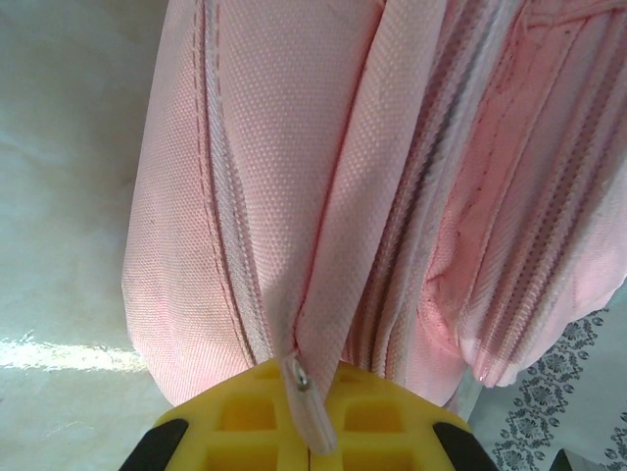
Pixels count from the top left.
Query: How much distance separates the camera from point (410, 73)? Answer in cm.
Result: 7.4 cm, roughly.
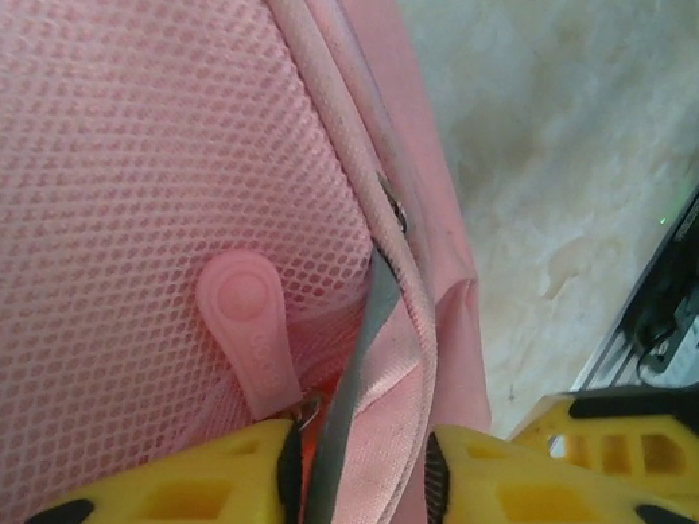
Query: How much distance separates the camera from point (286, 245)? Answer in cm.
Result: 10.1 cm, roughly.
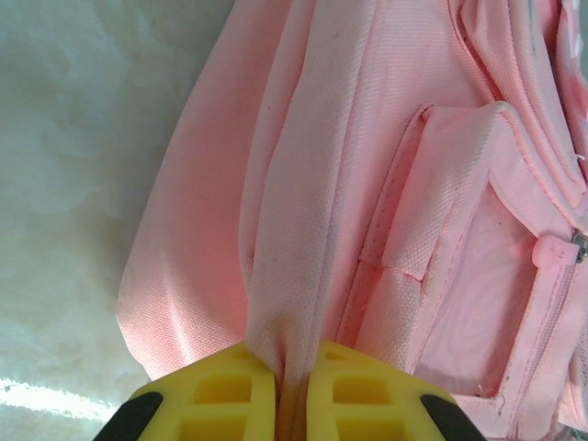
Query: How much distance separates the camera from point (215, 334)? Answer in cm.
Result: 11.8 cm, roughly.
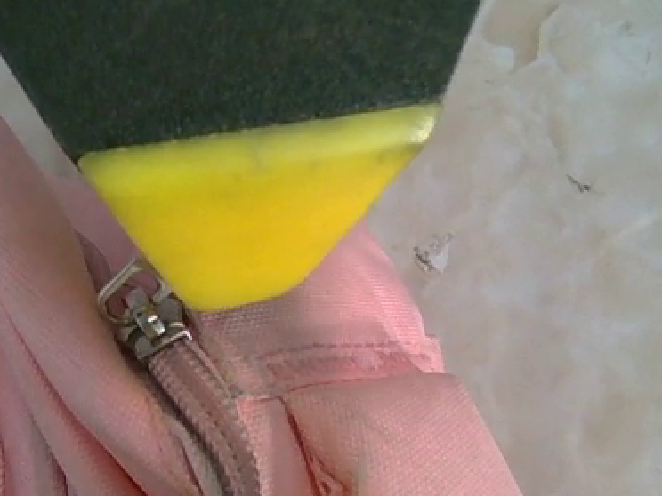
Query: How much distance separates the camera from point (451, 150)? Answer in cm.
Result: 29.9 cm, roughly.
